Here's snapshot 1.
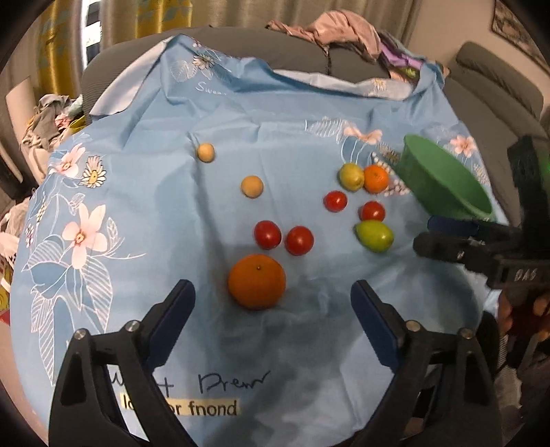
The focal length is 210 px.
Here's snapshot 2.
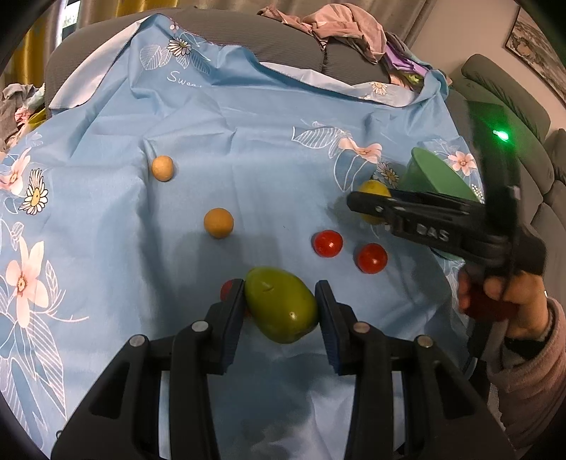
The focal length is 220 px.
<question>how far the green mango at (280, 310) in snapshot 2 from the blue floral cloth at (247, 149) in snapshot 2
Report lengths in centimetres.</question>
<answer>21.7 cm</answer>
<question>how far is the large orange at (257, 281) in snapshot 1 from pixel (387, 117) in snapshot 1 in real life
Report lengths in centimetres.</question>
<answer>62.2 cm</answer>
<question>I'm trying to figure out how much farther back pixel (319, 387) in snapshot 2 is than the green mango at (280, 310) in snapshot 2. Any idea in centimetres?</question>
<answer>3.6 cm</answer>
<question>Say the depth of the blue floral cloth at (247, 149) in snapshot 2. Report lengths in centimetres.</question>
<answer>25.4 cm</answer>
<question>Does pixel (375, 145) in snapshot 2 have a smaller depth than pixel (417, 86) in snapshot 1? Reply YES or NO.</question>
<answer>YES</answer>
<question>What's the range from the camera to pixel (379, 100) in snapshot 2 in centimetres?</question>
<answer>53.2 cm</answer>
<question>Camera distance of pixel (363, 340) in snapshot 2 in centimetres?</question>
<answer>6.8 cm</answer>
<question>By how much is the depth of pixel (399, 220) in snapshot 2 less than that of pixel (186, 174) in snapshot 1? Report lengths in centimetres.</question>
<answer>9.3 cm</answer>
